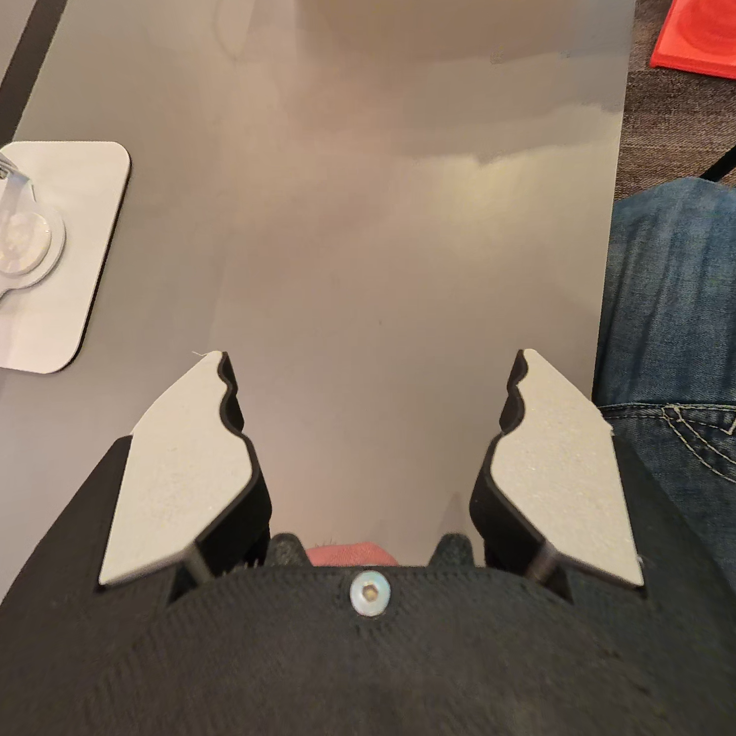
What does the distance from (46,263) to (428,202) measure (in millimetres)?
343

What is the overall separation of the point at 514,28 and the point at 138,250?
37.0 cm

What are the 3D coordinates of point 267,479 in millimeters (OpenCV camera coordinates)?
(-73, 82, 238)

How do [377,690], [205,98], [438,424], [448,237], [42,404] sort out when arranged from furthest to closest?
[205,98]
[42,404]
[448,237]
[438,424]
[377,690]

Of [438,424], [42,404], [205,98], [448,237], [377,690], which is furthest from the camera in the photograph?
[205,98]

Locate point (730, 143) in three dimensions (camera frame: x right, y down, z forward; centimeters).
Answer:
(101.7, -62.8, 88.9)

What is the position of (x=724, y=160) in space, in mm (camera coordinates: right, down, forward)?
(612, -356, 545)

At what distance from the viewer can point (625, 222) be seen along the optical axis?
28.0 centimetres

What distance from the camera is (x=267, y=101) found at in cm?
29.6

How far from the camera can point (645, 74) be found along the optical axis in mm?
963

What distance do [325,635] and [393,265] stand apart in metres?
0.237

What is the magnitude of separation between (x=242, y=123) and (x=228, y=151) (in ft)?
0.100

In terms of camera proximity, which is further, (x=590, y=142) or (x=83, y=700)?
(x=590, y=142)

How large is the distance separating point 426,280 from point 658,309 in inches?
7.02

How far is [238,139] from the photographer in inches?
11.59

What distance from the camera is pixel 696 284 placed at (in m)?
0.235

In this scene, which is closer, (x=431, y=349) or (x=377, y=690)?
(x=377, y=690)

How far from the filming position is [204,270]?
0.278 m

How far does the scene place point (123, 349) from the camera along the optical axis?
27.8cm

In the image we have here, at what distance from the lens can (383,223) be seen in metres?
0.256

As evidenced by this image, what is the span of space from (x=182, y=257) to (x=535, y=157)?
298 mm

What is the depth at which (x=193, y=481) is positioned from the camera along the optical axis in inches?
2.77

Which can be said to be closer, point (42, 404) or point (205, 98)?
point (42, 404)
